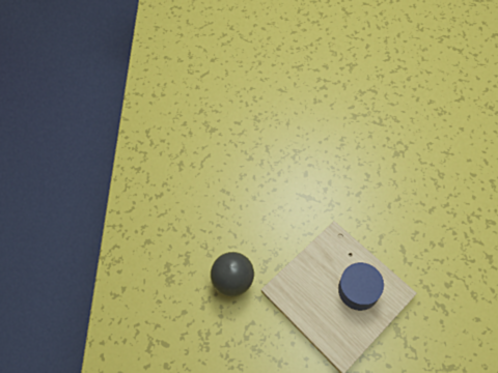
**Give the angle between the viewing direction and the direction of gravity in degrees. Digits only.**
29

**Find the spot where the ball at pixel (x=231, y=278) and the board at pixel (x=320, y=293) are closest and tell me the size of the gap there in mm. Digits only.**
14

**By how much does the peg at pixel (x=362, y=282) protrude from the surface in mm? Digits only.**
31

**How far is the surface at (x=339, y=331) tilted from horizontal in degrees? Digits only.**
0

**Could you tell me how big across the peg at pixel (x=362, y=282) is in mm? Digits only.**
53

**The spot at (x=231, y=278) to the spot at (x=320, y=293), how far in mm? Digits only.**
117

